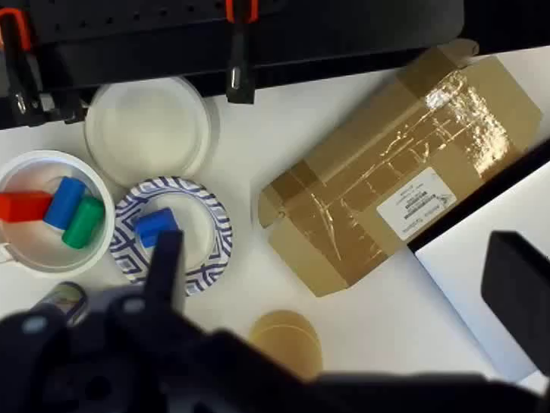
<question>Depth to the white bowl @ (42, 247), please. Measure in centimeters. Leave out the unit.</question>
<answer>68.3</answer>
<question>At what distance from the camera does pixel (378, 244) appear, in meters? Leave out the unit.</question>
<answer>0.652</answer>
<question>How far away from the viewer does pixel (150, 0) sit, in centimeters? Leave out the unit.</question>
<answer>50.2</answer>
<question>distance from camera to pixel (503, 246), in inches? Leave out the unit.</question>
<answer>6.1</answer>
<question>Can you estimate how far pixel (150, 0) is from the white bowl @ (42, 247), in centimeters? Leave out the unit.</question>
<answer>35.2</answer>
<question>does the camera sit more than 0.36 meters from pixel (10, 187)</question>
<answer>yep</answer>
